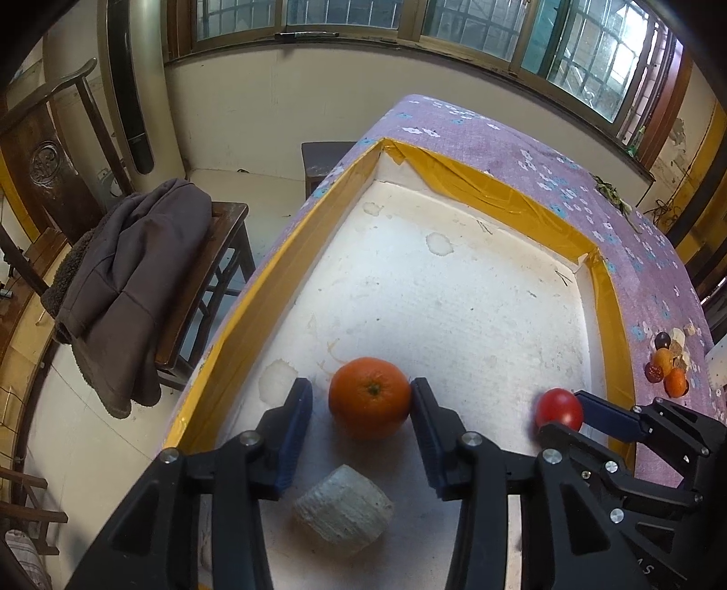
> What depth does the camera see the orange seen at (369, 397) at?
About 0.103 meters from the camera.
> In this picture, how far from the camera is the tomato seen at (557, 408)?
Approximately 0.117 meters.
> Range to the grey jacket seen at (122, 282)?
About 0.370 meters from the camera.
> is the camera less than 0.3 meters away from the white foam tray seen at (454, 272)
Return a boolean.
true
> If you stretched a string from the orange seen at (369, 397) straight to the point at (174, 358), how long would it be?
0.445 meters
> Guess how far the point at (555, 402) is from the lens.
0.121 meters or so.
> How far off is the point at (174, 358) from whoever took this picture?
Approximately 0.405 meters.
